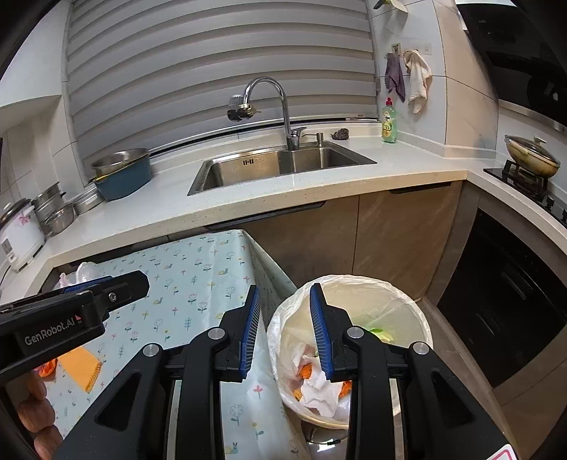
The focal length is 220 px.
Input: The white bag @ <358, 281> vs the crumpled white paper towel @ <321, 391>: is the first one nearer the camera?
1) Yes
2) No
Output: 2
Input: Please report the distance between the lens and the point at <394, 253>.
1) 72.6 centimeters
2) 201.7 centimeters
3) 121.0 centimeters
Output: 1
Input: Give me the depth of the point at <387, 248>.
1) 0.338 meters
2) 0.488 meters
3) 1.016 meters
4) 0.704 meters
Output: 4
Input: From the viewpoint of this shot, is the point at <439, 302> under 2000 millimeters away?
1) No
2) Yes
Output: 2
